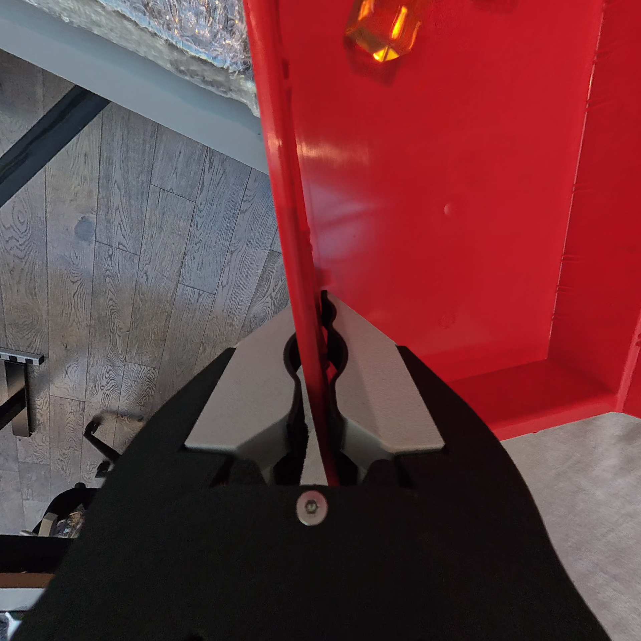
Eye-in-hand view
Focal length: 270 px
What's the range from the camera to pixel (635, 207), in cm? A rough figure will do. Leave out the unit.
15
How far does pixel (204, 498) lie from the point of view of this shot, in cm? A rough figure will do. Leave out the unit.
5
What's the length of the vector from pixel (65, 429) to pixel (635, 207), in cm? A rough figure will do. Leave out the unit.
232
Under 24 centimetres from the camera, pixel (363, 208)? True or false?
True.
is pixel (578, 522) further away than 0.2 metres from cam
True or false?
True.
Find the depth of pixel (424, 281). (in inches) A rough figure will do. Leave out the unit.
7
